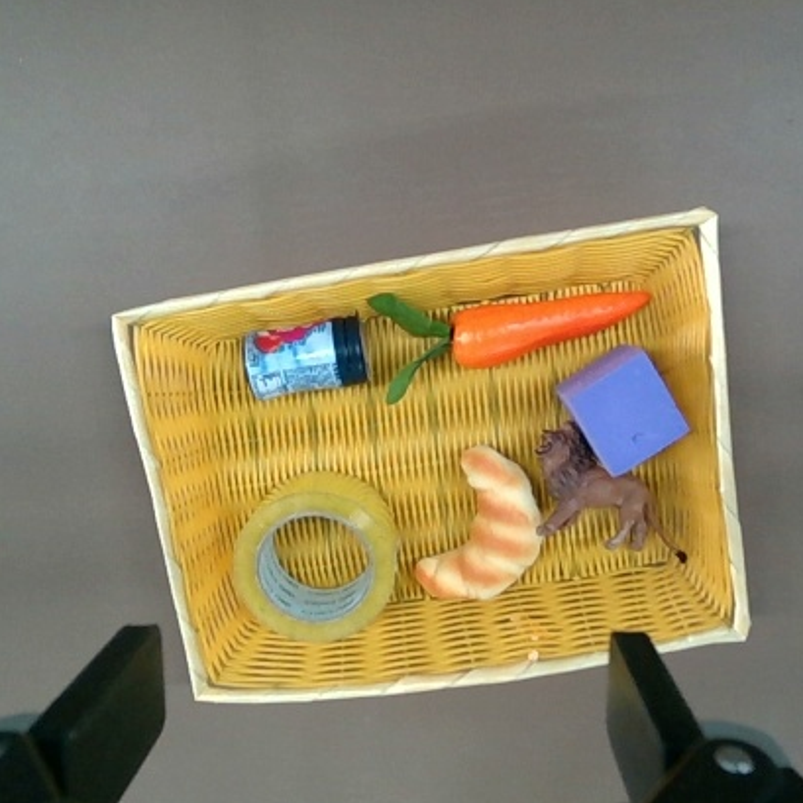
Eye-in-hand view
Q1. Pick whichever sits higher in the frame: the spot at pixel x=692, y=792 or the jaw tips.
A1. The jaw tips

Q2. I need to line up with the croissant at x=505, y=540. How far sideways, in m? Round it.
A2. Right: 0.06 m

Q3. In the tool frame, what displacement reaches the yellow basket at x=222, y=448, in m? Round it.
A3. Left: 0.15 m, down: 0.04 m and forward: 0.40 m

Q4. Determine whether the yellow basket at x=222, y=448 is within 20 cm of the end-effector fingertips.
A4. No

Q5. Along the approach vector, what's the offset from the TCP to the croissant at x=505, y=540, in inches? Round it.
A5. About 14 in

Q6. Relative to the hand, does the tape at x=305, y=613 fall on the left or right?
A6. Left

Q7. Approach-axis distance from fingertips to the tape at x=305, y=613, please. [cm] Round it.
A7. About 36 cm

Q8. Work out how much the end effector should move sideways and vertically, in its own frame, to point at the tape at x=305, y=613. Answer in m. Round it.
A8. Left: 0.08 m and down: 0.15 m

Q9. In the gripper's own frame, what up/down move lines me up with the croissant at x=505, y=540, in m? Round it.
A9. Down: 0.10 m

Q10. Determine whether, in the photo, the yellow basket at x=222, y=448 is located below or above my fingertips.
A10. Above

